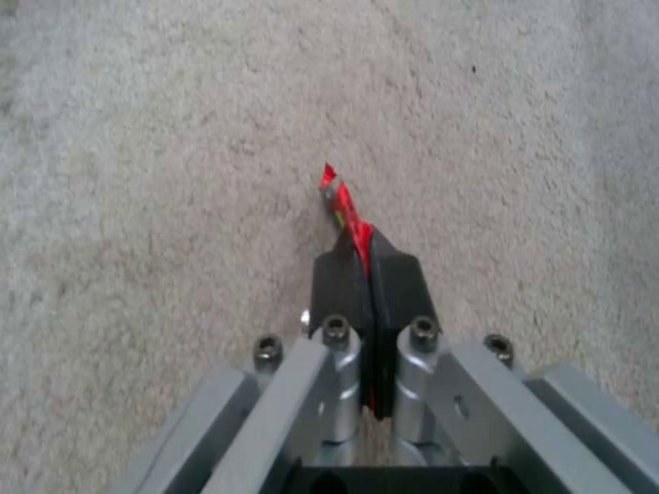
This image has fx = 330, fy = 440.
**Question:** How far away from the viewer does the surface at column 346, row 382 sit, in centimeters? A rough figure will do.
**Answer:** 9

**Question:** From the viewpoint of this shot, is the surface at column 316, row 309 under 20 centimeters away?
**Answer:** Yes.

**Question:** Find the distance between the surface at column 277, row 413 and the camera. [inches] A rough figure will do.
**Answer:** 3

